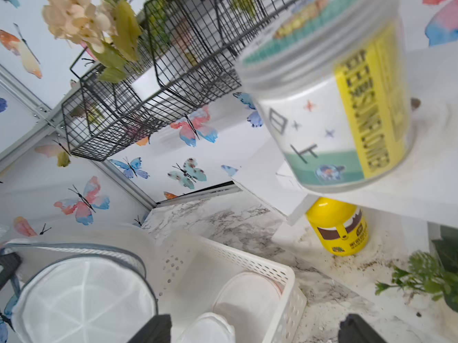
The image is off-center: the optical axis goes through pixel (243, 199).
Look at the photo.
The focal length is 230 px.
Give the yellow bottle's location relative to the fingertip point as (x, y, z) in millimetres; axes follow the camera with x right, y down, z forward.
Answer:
(112, -23, 197)
